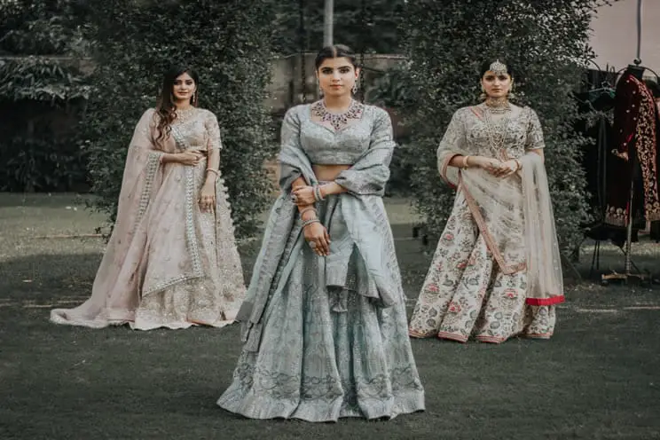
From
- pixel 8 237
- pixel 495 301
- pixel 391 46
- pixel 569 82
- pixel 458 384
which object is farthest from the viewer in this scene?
pixel 391 46

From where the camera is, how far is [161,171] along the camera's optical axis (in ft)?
27.0

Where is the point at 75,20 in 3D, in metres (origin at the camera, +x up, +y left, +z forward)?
(1.92, 2.44, 10.88)

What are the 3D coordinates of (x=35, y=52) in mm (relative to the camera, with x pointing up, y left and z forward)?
(3502, 6178, 23688)

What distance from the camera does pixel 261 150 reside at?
33.9 feet

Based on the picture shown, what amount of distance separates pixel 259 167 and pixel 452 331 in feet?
11.1

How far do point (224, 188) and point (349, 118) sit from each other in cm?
329

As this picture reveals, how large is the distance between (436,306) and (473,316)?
287mm

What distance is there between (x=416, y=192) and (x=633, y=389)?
4.32 metres

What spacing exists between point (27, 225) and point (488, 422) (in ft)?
38.3

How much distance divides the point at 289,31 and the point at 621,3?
409 inches

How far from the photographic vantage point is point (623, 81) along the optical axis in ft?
32.4

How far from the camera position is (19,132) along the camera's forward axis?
23.1 m

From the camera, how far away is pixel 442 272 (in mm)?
7758

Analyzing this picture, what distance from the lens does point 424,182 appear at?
9891mm

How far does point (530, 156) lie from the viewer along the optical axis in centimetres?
765

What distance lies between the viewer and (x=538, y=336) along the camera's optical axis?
765 cm

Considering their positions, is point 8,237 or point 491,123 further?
point 8,237

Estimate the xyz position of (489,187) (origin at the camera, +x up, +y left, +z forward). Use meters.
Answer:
(0.22, -1.08, 7.64)

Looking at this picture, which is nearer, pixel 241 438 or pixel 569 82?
pixel 241 438

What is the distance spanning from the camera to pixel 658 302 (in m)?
9.24

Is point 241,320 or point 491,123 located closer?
point 241,320

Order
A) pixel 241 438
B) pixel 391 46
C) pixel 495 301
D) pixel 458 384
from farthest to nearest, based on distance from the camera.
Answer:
pixel 391 46 → pixel 495 301 → pixel 458 384 → pixel 241 438
